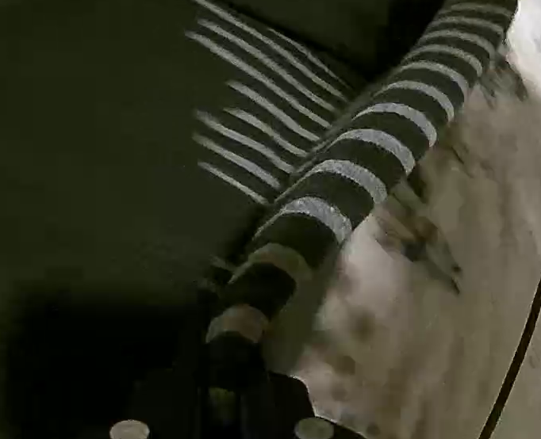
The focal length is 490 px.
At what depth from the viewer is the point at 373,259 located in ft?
1.12

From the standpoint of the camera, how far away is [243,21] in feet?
1.13

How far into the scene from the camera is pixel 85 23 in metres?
0.28

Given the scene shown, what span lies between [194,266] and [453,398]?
23.1cm

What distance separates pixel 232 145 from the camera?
310 mm

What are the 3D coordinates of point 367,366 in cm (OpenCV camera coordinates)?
(6.7, 9.9, 31.7)

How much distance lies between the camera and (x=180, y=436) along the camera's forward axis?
82 millimetres

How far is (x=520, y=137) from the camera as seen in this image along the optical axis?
1.611 feet

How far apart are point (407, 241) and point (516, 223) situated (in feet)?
0.52

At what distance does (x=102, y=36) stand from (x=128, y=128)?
0.07 m

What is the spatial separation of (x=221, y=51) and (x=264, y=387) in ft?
0.91

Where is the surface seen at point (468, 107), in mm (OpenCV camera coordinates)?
(200, -110, 454)

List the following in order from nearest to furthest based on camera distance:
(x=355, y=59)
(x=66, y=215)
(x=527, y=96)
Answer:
1. (x=66, y=215)
2. (x=355, y=59)
3. (x=527, y=96)

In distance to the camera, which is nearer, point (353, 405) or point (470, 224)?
point (353, 405)

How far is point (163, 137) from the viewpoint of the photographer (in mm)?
290

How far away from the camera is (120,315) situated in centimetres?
25.0

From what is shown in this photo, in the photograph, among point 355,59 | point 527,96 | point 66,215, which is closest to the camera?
point 66,215

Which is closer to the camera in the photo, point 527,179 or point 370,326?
point 370,326

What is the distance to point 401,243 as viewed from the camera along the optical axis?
0.36 m

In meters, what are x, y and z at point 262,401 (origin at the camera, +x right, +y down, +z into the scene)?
(-0.001, 0.036, 0.093)

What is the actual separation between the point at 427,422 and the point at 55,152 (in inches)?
12.38

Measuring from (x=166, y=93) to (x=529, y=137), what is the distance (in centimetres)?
41.7
